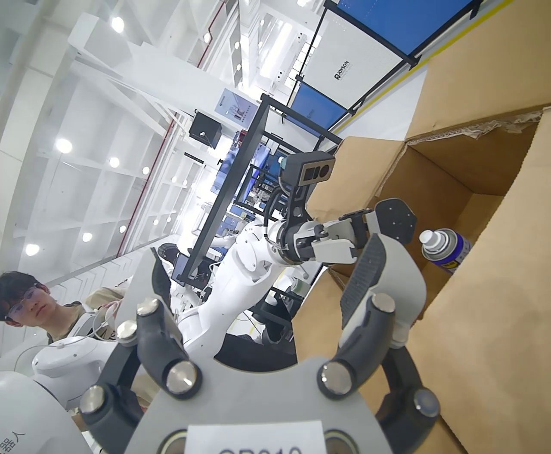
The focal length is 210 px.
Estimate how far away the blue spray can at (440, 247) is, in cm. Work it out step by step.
Actual span ≈ 4.5 cm
Edge pixels: (431, 262), (453, 230)
Span in the image = √((453 - 431)² + (262 - 230)²) = 39 px
Distance = focal length · actual span / span in the image = 210 · 4.5 / 39 = 24.2 cm
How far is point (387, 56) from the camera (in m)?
2.137
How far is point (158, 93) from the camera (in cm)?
335.3
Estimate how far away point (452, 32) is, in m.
1.604
